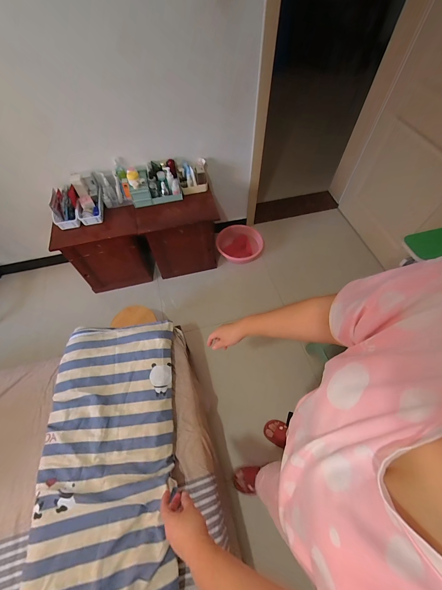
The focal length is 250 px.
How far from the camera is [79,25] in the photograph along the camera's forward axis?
0.831 metres

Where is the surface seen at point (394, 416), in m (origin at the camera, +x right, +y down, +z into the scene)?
(0.163, 0.114, 0.232)

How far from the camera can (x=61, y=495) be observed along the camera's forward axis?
0.752 meters

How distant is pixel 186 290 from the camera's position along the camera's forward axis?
1.847 metres

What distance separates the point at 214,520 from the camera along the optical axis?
0.791 m

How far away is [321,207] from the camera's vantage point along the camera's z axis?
1.926 metres

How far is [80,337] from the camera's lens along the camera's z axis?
103.9 cm

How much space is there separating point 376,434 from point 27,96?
153.0 centimetres

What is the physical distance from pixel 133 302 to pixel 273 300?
109.6 centimetres

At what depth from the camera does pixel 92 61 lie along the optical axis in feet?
3.124

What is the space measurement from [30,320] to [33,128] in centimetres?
109.9

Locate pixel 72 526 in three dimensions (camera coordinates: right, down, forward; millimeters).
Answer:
(-431, 671, 718)

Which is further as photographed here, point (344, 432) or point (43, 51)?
point (43, 51)

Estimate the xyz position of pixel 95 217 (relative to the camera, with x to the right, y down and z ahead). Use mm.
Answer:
(-669, -411, 1320)

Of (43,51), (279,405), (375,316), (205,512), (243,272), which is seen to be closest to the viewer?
(375,316)

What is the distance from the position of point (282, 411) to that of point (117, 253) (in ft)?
4.326

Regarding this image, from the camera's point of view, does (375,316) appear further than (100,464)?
No

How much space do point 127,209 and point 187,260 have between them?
0.466 m

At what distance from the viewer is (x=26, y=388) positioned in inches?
38.45

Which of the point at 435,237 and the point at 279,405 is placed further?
the point at 279,405

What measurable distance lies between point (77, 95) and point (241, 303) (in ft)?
5.115

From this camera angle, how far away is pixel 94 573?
2.188 ft

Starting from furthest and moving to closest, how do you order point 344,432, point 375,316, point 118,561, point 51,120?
point 51,120
point 118,561
point 375,316
point 344,432
